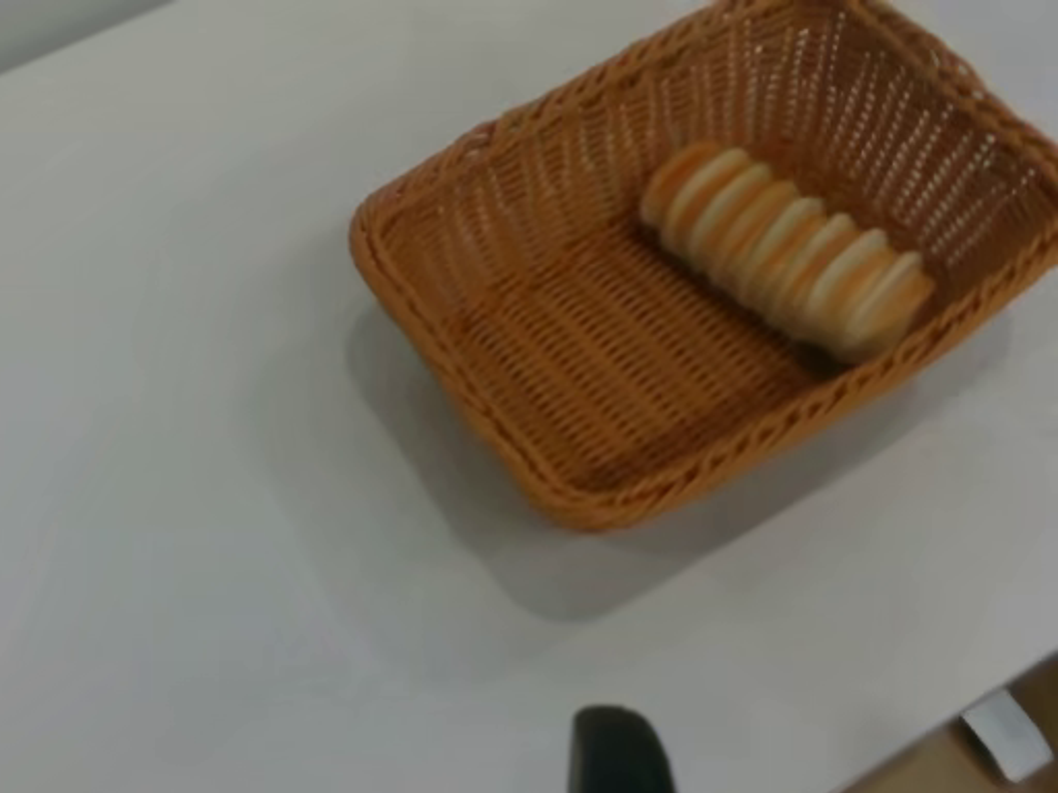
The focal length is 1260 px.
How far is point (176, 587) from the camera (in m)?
0.586
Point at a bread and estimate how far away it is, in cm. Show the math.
Location: (792, 244)
Edge pixels: (749, 310), (815, 196)
Size in pixels = sqrt((815 - 749)^2 + (310 - 196)^2) = 132 px
Real size ≈ 6.0 cm
Depth = focal length * real size / size in pixels = 1260 * 6.0 / 132 = 57.3 cm
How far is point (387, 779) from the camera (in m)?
0.539
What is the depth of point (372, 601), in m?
0.579
